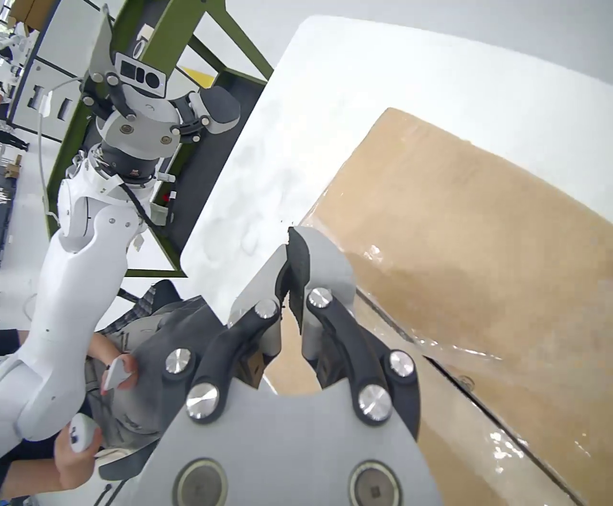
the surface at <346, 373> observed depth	6 cm
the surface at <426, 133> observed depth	15 cm
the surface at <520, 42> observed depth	75 cm
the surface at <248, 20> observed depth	157 cm
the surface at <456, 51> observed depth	29 cm
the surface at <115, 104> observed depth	18 cm
